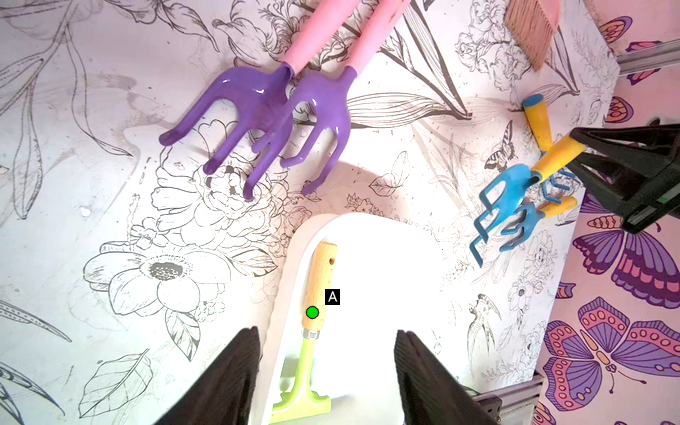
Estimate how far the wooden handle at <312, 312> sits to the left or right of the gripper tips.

Left: 1.5 cm

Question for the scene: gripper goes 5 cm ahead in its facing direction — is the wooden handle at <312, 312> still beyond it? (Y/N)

Y

